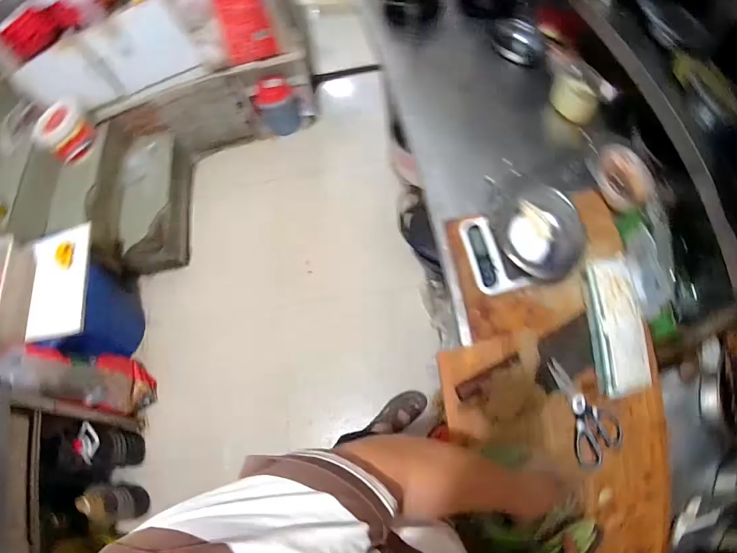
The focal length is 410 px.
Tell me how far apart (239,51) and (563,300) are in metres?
1.41

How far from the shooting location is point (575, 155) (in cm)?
80.1

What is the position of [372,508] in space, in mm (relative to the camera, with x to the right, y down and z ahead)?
(13, 167, 266)

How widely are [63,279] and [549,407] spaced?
1364mm

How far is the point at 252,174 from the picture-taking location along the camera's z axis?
1725 mm

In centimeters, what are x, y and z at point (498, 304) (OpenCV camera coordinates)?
(22.0, 4.6, 66.6)

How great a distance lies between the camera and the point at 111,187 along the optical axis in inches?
57.58

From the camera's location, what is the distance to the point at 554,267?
0.65 m

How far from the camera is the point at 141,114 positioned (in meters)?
1.44

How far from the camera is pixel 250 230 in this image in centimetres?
161.1

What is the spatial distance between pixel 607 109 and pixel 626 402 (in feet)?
2.46

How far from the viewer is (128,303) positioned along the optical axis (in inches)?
59.93

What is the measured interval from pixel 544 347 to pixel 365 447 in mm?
412

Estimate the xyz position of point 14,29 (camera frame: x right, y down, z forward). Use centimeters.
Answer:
(-120.9, -92.0, 86.7)

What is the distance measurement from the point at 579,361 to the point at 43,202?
184.1 cm

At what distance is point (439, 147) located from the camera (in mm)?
788

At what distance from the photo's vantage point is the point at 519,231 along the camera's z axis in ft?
2.20
